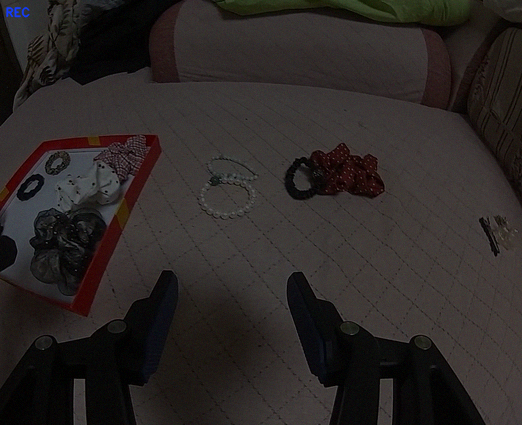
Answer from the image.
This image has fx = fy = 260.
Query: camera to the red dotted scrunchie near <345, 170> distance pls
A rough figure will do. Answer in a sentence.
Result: The depth of the red dotted scrunchie near <345, 170> is 12 inches.
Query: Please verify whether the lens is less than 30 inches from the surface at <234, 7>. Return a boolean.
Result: true
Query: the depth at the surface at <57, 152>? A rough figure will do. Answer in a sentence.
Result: The camera is separated from the surface at <57, 152> by 14 inches.
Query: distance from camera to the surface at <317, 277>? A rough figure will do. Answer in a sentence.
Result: The depth of the surface at <317, 277> is 10 inches.
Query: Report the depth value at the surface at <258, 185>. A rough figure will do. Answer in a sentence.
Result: Along the camera's viewing axis, the surface at <258, 185> is 13 inches out.
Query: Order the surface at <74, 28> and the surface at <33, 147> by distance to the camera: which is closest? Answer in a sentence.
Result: The surface at <74, 28> and the surface at <33, 147> differ in depth, and the closer of them is the surface at <33, 147>.
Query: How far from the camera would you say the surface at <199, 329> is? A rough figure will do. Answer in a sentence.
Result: The picture puts the surface at <199, 329> at a depth of 8 inches.
